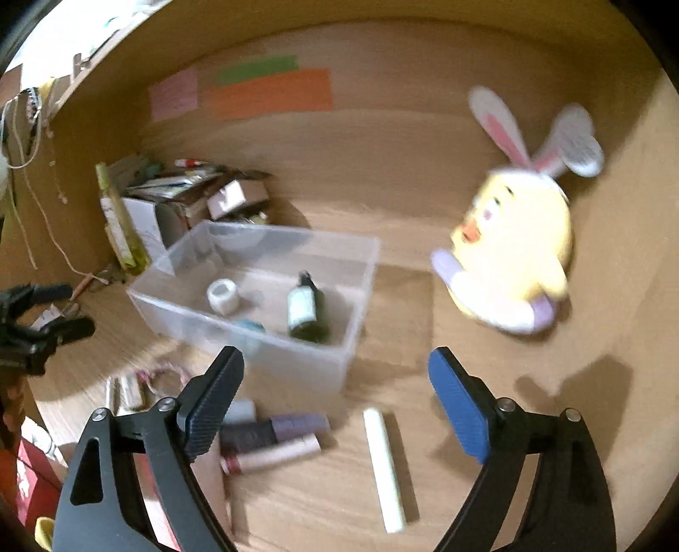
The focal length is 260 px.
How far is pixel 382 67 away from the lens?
0.243m

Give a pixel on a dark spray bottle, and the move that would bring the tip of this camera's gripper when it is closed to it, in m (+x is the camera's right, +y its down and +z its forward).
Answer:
(307, 308), offset (-0.028, -0.010, 0.123)

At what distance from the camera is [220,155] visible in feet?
1.276

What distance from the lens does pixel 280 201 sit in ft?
1.366

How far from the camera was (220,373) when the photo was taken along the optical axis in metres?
0.084

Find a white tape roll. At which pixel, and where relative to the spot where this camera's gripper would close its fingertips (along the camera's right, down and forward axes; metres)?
[222, 295], offset (-0.143, -0.019, 0.181)

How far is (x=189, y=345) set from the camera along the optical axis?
0.271m

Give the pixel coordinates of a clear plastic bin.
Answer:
[272, 361]

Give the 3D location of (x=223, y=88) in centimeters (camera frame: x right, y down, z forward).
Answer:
(-17.7, -31.0, 30.6)

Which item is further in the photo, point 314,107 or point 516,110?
point 314,107

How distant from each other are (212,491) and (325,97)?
445 mm

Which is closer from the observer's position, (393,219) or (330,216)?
(393,219)

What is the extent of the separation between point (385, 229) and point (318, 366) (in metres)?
0.259

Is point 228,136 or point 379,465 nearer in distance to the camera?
point 379,465

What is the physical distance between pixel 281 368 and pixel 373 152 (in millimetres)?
292

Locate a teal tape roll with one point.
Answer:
(251, 326)

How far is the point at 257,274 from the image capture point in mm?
368

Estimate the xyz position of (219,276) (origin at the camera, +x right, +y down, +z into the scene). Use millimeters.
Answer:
(-174, -8, 370)

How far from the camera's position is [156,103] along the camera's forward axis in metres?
0.339

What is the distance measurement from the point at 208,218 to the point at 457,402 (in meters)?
0.426

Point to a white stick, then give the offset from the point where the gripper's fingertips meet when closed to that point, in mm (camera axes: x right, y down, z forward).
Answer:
(384,467), offset (37, 104, 30)

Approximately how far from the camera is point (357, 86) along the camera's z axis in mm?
270
